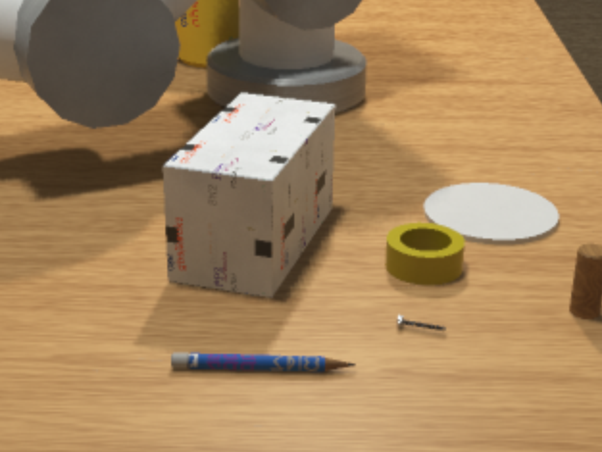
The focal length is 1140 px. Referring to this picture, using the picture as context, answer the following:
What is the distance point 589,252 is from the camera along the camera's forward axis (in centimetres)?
63.7

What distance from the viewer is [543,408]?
1.868ft

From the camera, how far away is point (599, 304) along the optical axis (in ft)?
2.125

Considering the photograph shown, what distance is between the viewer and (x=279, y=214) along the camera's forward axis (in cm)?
65.9

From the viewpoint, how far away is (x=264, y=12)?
3.038 feet

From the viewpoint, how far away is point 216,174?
643mm

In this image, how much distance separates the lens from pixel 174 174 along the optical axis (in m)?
0.652
